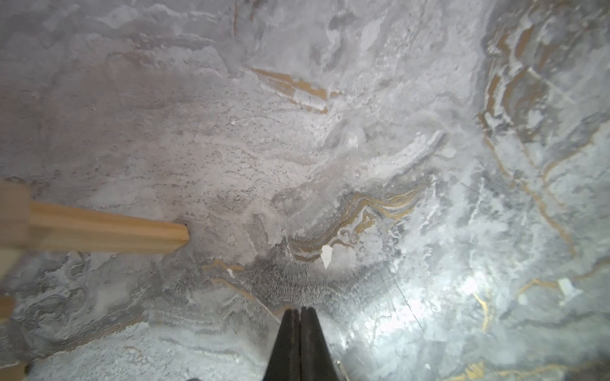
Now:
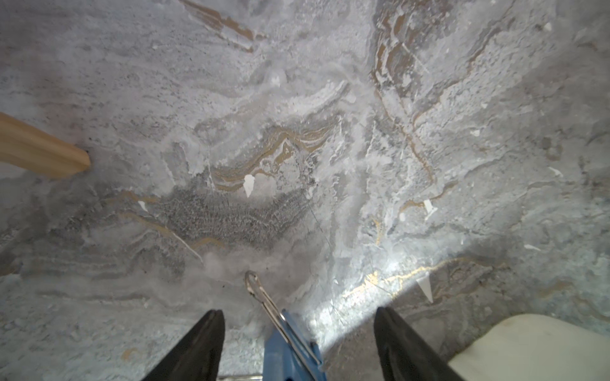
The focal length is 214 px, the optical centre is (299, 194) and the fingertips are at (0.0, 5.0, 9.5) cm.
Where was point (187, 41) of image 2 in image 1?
[261, 112]
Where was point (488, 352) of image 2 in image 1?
out of view
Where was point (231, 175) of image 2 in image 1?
[308, 245]
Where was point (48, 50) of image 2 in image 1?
[153, 139]
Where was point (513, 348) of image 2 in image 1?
out of view
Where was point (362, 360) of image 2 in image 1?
out of view
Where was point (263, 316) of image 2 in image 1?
out of view
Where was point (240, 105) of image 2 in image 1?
[315, 172]
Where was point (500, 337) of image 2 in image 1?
out of view
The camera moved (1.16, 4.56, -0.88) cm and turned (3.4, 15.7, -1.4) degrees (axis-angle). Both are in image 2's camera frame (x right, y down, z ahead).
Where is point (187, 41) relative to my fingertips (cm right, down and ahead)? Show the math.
Same point in image 1: (261, 112)
Lens distortion: small
Without the rotation = (261, 112) rotated by (-3.4, -15.7, 1.4) degrees = (199, 118)
Disparity in y = 118 − 41 = 77 px
Pixels from centre = 118 − 194 = -76 px
Depth = (focal length × move down − pixels from centre × move ahead) ÷ disparity = (214 × 4.56 − (-76) × (-0.88)) ÷ 77 = (975.84 − 66.88) ÷ 77 = 908.96 ÷ 77 = 11.8 cm
Right of the camera ≈ -6.2 cm
Down from the camera ≈ -7.9 cm
From the fingertips = (right, down, depth) − fingertips = (-6.2, -7.9, 11.8) − (0.0, 5.0, 9.5) = (-6.2, -12.9, 2.3) cm
Is that point where the fingertips would close? no
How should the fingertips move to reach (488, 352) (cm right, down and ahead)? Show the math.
Same point in image 1: out of view, so can't triangulate
Estimated depth ≈ 13.7 cm
Right of the camera ≈ 12.1 cm
Down from the camera ≈ 9.5 cm
From the fingertips = (right, down, depth) − fingertips = (12.1, 9.5, 13.7) − (0.0, 5.0, 9.5) = (12.1, 4.5, 4.2) cm
Is that point where the fingertips would close? no
